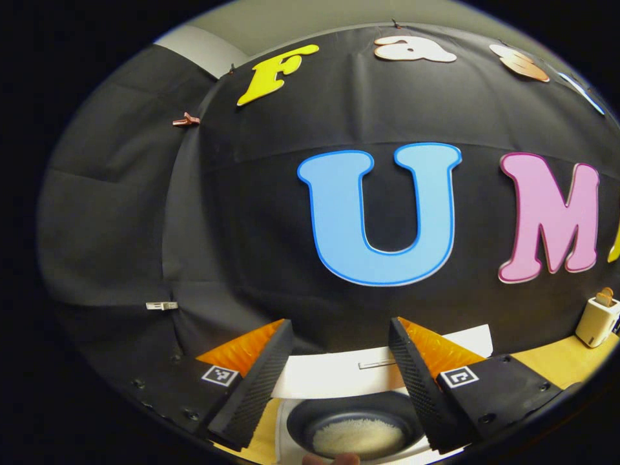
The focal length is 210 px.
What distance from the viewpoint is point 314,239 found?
430 mm

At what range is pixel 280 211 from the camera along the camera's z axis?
1.525 ft

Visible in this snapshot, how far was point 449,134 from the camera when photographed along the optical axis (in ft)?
0.937

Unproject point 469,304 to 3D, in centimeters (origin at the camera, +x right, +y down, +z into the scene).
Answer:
(32.6, 17.3, 30.9)

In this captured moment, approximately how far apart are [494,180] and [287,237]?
0.457 metres

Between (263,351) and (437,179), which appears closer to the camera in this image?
(263,351)

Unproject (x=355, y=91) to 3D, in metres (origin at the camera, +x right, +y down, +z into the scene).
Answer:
(0.089, -0.381, 0.373)

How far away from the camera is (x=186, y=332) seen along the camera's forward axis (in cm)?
52.2

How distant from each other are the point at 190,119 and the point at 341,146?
0.661 m

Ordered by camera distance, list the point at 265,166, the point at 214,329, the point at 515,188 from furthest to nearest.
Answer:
the point at 214,329
the point at 265,166
the point at 515,188

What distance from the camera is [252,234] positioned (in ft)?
1.697

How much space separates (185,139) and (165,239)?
0.430m

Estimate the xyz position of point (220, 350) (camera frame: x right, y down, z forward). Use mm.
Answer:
(-59, 80, 100)

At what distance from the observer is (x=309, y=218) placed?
0.431 m

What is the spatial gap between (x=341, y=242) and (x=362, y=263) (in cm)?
6.1

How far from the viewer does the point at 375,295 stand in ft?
1.289

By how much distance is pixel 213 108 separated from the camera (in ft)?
2.084

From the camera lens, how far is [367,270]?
38.4cm

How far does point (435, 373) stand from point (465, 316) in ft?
1.290

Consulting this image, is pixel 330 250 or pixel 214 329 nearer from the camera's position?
pixel 330 250

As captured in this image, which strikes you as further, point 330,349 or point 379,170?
point 330,349

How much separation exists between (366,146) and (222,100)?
0.684 metres

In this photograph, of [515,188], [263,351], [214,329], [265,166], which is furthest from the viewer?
[214,329]
